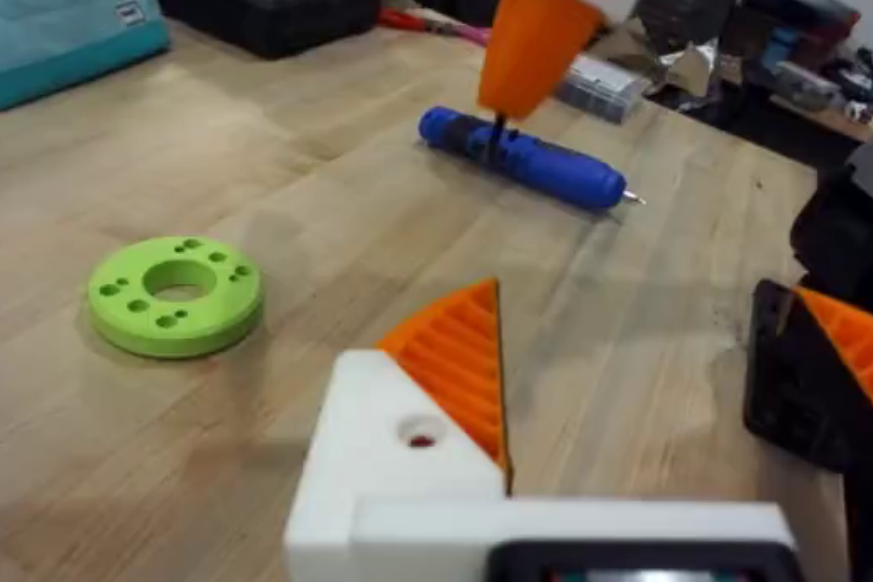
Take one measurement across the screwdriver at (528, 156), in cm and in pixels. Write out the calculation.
Actual span ≈ 23.6 cm
Endpoints: (425, 113), (642, 204)
Span in pixels = sqrt((642 - 425)^2 + (204 - 113)^2) = 235 px
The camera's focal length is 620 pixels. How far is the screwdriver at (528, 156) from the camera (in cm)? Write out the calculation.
Depth = focal length * actual span / span in pixels = 620 * 23.6 / 235 = 62.3 cm
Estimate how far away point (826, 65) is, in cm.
180.8
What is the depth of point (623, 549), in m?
0.101
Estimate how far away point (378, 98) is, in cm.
65.9
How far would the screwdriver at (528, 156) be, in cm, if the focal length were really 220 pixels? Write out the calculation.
Depth = focal length * actual span / span in pixels = 220 * 23.6 / 235 = 22.1 cm
